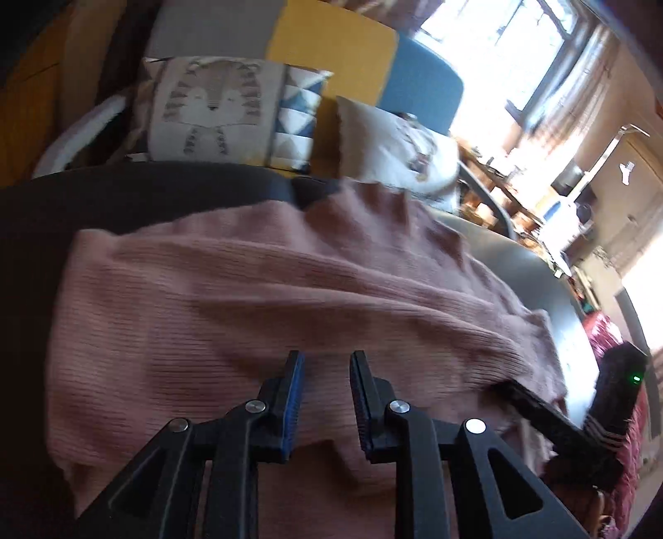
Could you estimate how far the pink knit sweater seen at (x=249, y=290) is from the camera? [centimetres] 13 centimetres
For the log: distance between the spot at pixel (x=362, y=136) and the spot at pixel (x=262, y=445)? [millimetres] 702 millimetres
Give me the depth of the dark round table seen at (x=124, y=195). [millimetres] 177 millimetres
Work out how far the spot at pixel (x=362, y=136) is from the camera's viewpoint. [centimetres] 59 centimetres
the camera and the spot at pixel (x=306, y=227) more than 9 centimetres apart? Yes
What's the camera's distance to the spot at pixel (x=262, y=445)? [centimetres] 6 centimetres
